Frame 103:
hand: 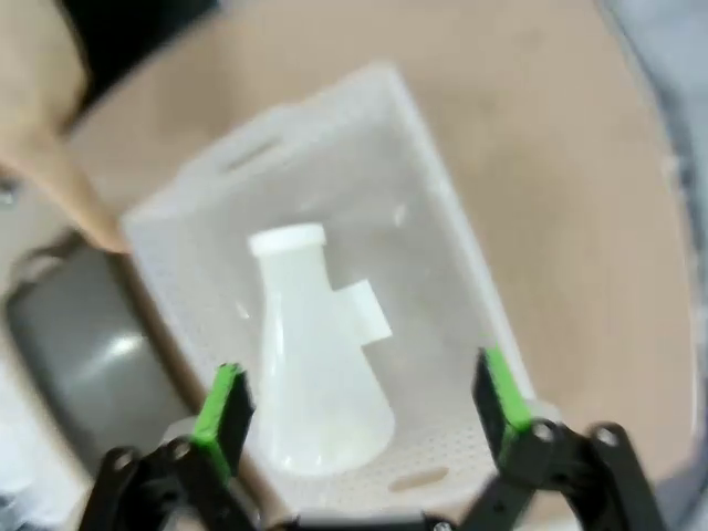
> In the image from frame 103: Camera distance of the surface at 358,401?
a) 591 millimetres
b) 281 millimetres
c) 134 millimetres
b
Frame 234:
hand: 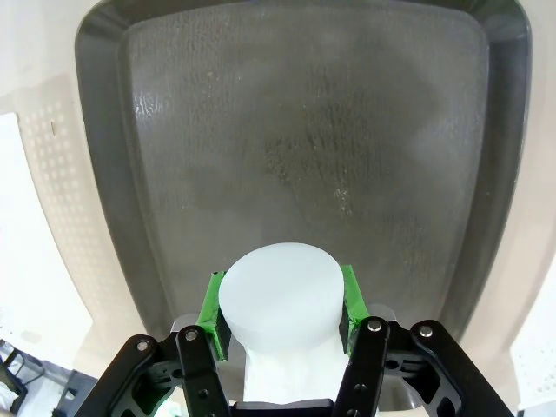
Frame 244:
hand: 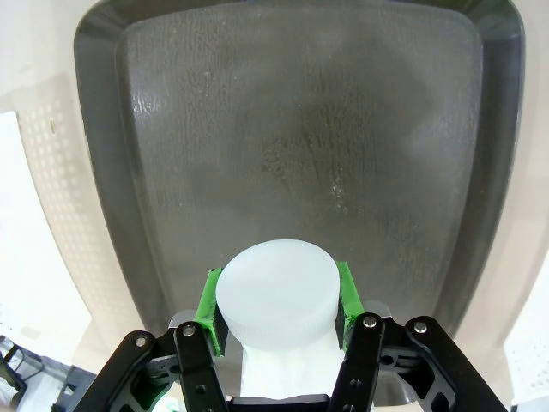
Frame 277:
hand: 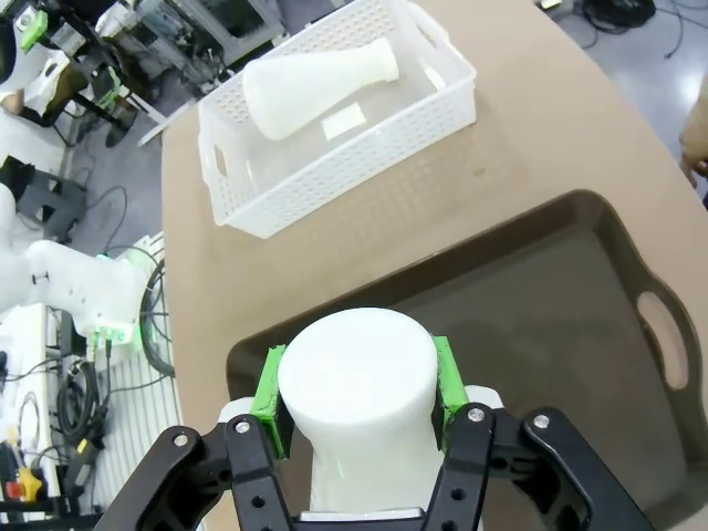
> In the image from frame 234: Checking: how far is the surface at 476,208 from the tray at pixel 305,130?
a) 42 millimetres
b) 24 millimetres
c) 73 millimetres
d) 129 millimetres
d
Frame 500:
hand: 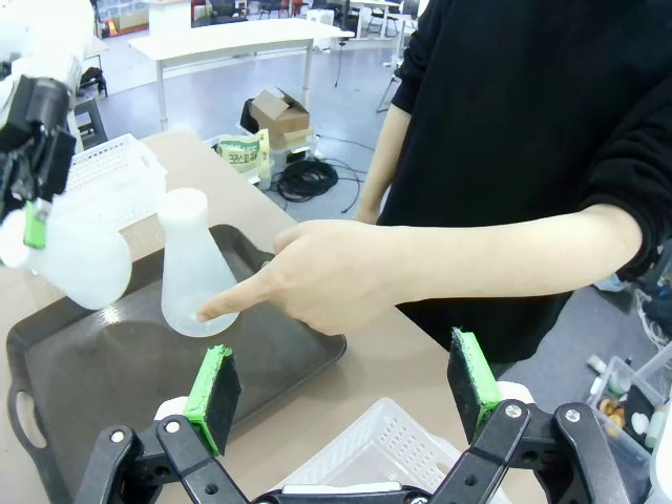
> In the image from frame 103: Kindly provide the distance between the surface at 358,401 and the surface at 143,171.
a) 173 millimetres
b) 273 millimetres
b
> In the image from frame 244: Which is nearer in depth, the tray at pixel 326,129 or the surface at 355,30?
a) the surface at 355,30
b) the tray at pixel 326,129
a
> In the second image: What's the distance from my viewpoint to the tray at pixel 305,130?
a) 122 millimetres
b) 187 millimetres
b
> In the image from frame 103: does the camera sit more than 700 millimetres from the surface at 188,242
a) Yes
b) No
b
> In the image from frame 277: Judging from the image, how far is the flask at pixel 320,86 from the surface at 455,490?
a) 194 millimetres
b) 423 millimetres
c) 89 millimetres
b
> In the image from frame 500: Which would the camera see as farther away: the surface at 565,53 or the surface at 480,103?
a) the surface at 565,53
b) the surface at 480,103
b
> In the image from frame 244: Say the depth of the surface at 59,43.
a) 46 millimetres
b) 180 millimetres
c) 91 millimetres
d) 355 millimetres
b
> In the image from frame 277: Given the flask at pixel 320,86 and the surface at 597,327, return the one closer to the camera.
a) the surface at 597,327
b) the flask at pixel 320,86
a
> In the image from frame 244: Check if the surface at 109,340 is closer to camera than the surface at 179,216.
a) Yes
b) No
b
